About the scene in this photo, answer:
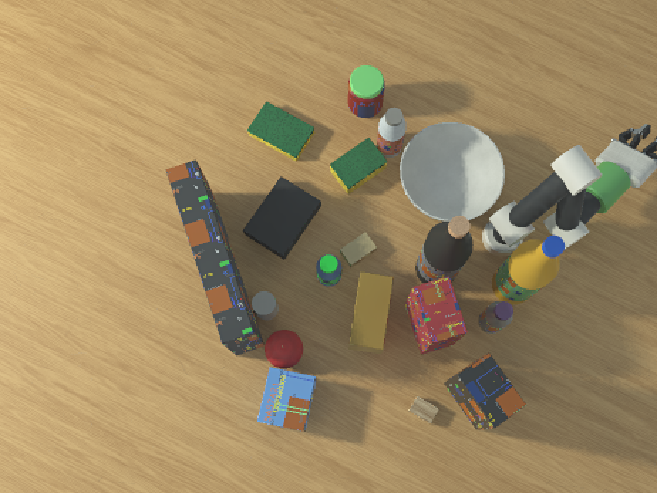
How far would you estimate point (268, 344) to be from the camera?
138.8cm

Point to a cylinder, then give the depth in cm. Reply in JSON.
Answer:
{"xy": [265, 306], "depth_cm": 139.2}

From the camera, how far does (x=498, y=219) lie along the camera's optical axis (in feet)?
4.48

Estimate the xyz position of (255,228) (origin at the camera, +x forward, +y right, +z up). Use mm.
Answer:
(1453, -129, 33)

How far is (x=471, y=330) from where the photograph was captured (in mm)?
1438

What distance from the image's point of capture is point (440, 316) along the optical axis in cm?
126.9

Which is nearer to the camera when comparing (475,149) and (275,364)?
(275,364)

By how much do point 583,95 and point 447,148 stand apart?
298mm

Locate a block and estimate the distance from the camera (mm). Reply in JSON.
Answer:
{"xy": [357, 249], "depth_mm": 1451}

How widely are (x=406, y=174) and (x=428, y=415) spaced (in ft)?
1.41

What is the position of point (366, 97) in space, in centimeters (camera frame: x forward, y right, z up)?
(144.1, 6.8, 26.7)

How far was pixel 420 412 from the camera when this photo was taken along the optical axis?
4.550ft

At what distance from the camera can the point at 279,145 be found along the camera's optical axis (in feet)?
4.91

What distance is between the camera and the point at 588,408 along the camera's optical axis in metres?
1.40

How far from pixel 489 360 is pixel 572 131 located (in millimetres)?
529

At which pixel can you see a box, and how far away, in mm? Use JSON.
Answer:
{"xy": [485, 394], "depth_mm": 1237}

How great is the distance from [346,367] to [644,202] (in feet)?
2.09

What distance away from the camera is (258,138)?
1.51 m

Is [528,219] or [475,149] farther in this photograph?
[475,149]
